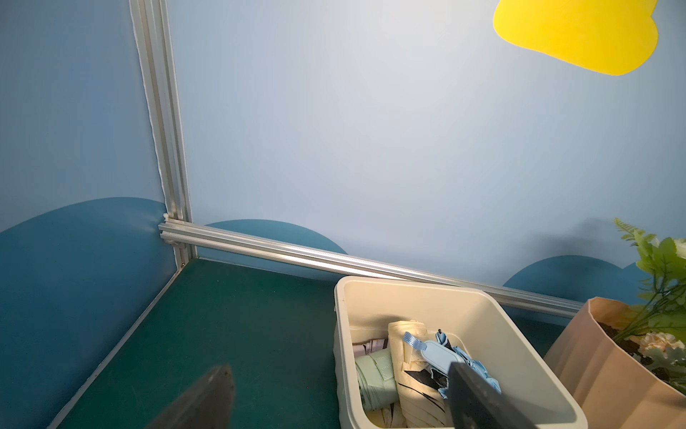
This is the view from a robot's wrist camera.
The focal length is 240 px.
closest between the spot at pixel (77, 76) and the spot at pixel (440, 152) - The spot at pixel (77, 76).
the beige storage box seen at (408, 284) depth estimate - 39.0 centimeters.
the spot at pixel (327, 28) depth - 33.8 centimeters.
spatial distance the spot at pixel (77, 76) to the beige storage box seen at (408, 284) - 49.4 centimeters.
distance camera to the spot at pixel (116, 183) - 34.5 centimeters.
